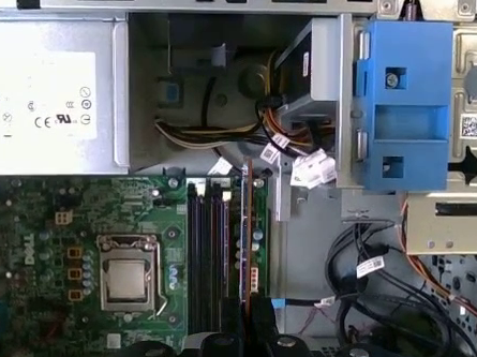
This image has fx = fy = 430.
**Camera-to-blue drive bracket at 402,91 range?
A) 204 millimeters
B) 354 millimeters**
A) 204 millimeters

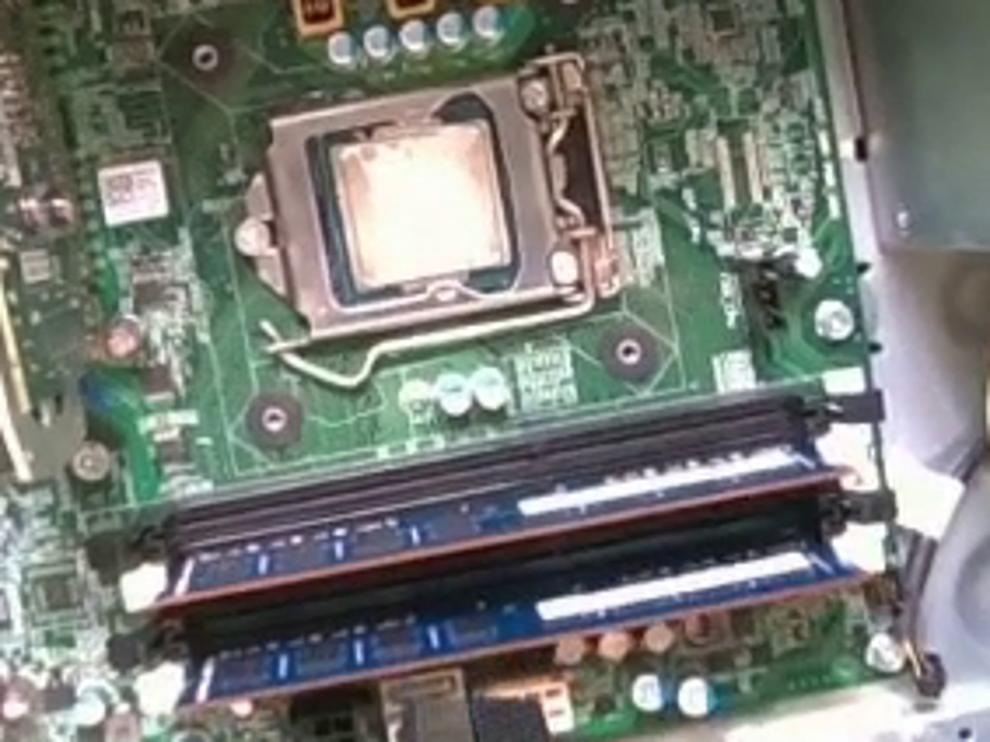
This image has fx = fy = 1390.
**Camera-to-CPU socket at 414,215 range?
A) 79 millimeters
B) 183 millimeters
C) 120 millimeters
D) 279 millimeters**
D) 279 millimeters

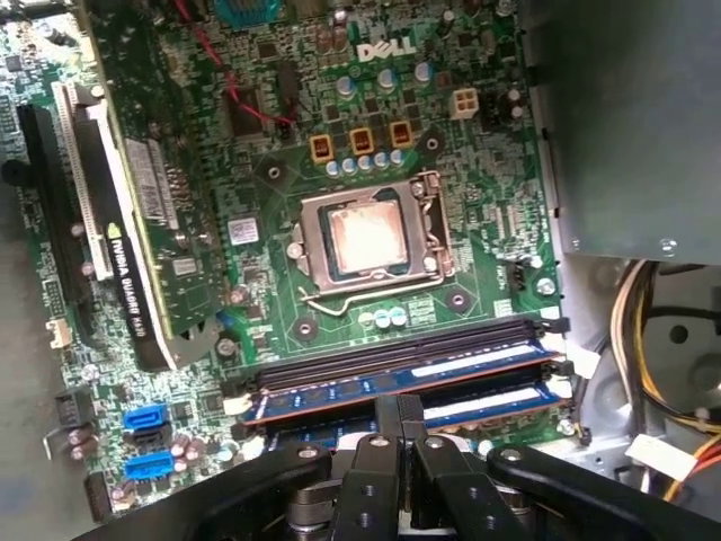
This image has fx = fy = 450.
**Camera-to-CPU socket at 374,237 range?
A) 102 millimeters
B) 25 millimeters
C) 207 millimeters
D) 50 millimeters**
C) 207 millimeters

